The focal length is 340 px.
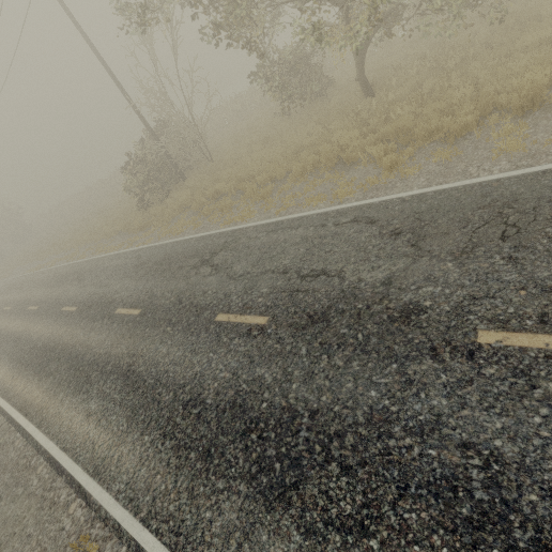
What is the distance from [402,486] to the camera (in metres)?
3.54

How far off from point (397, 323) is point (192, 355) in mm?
4102

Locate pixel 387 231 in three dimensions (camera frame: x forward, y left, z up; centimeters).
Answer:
(662, -215, 87)

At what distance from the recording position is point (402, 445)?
3.79m

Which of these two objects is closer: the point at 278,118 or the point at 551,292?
the point at 551,292

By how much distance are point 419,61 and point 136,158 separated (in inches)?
564

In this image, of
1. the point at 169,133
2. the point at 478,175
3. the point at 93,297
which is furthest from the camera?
the point at 169,133

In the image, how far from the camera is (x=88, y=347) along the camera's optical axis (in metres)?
9.95

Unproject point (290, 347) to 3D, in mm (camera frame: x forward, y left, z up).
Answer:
(5691, -235, -1163)

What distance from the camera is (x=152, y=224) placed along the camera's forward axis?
1738cm

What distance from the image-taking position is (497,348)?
3973 mm

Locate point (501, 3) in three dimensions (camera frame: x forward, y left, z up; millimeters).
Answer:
(10445, -6922, 8395)

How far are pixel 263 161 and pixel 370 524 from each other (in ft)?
43.7

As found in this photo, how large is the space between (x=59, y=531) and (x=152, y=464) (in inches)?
84.4

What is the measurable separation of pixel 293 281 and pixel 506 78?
7.76 meters

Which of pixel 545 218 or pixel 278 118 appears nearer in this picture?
pixel 545 218

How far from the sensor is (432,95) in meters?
10.3

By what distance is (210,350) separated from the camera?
6772 mm

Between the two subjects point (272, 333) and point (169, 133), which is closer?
point (272, 333)

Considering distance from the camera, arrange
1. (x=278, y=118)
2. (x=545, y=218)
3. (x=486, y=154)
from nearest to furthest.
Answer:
1. (x=545, y=218)
2. (x=486, y=154)
3. (x=278, y=118)

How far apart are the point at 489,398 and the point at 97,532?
5920mm

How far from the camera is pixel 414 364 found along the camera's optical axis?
4.36m
